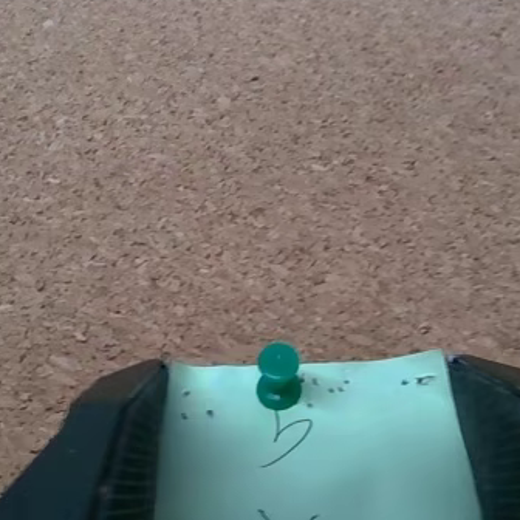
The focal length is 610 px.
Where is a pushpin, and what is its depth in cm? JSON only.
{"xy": [277, 389], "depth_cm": 10.4}
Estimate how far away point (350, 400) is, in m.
0.10
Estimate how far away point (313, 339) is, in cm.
11.4
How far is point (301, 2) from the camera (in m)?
0.18
